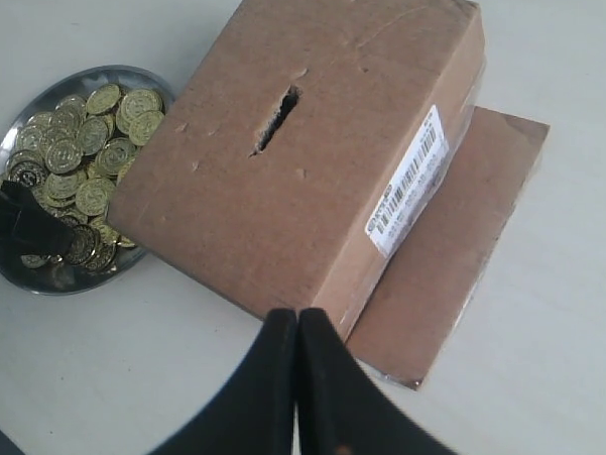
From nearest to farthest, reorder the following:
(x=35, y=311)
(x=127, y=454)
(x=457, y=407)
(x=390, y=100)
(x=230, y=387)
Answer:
(x=230, y=387), (x=390, y=100), (x=457, y=407), (x=127, y=454), (x=35, y=311)

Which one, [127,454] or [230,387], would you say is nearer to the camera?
[230,387]

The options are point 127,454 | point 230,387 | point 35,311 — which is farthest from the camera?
point 35,311

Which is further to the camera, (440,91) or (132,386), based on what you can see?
(132,386)

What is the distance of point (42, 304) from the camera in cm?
39.8

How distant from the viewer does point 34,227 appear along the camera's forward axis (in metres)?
0.363

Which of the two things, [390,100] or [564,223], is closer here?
[390,100]

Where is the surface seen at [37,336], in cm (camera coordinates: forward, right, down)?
(39.0, -20.6, 8.4)

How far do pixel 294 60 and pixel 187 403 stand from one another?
23.5cm

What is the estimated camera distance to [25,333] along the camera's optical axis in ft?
1.290

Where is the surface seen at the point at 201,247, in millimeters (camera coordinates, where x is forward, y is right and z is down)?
(252, -52, 10)

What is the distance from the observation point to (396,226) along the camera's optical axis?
278 mm

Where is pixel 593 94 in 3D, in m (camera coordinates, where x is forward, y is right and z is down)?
(0.340, 0.197, -0.090)

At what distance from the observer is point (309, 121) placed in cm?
26.0

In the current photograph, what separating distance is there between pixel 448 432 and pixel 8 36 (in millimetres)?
553

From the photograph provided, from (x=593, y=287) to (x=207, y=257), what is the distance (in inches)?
8.95

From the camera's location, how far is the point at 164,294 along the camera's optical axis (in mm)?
374

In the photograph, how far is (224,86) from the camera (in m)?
0.282

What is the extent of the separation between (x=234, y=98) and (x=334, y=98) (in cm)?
5.8

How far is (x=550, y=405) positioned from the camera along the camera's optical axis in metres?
0.289

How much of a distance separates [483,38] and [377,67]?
6.7 centimetres

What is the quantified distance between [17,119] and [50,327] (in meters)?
0.200

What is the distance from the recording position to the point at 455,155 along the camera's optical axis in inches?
13.61
